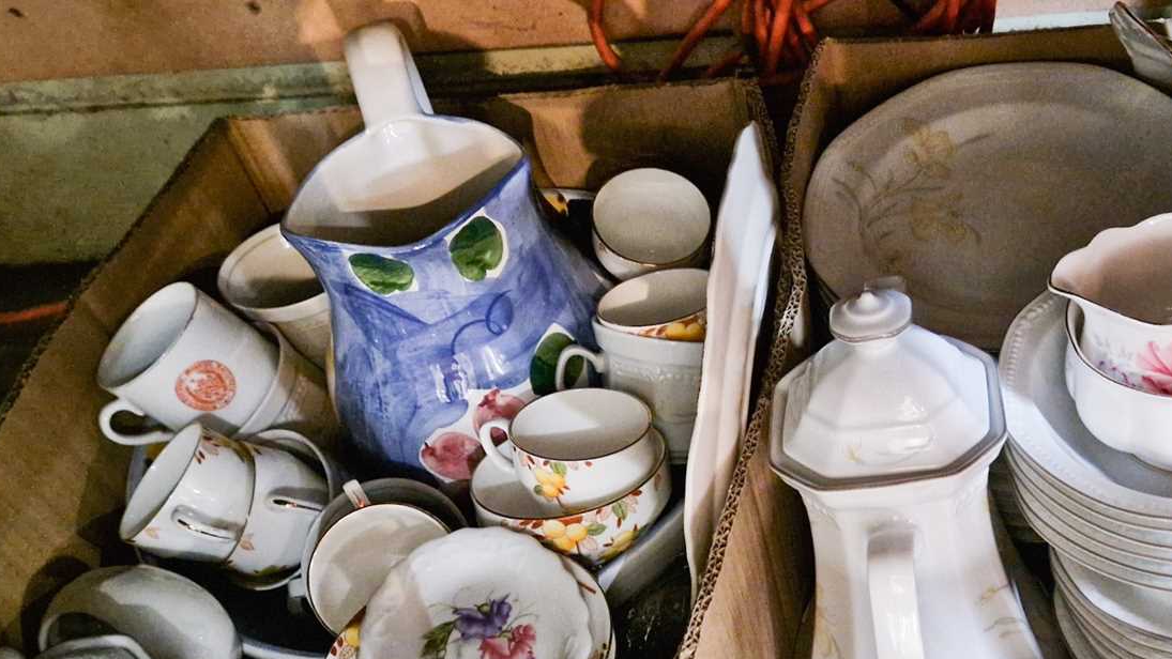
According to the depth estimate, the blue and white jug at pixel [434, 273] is 69.6 centimetres from the camera.
